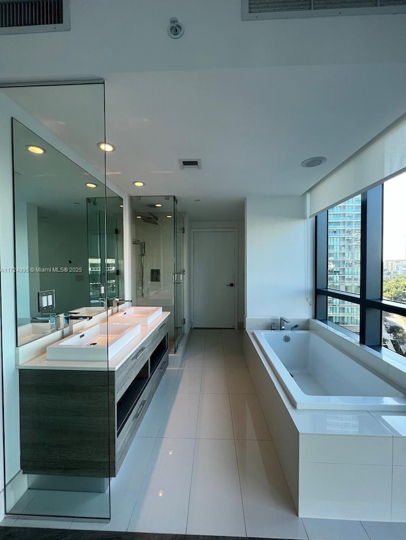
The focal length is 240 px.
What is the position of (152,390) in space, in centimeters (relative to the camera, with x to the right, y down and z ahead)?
(-49, 118, 233)

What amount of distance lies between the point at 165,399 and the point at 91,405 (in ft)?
3.91

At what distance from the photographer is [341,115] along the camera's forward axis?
154 cm

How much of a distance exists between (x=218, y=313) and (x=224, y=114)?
419 cm

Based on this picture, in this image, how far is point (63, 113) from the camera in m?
1.53

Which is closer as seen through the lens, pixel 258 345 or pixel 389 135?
pixel 389 135

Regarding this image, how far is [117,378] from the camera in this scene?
4.93ft

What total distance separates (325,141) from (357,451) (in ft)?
6.86

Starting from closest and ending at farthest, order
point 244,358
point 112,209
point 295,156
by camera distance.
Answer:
point 295,156, point 112,209, point 244,358

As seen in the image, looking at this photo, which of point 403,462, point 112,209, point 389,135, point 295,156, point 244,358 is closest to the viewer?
point 403,462

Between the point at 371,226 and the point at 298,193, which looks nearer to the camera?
the point at 371,226

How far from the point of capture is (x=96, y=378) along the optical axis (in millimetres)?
1457

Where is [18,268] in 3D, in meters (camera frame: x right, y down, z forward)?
(-1.15, -0.01, 1.49)

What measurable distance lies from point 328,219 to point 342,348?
1653 millimetres

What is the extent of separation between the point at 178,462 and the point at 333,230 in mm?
3008

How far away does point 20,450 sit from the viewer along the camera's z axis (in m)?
1.46

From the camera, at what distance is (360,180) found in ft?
6.88

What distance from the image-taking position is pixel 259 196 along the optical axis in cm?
331

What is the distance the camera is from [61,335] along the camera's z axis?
1.81 meters

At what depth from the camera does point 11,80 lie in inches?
52.5

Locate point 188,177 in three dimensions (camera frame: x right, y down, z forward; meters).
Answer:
(-0.15, -1.01, 2.60)

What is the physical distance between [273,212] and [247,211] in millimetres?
357

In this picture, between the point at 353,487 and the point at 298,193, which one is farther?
the point at 298,193
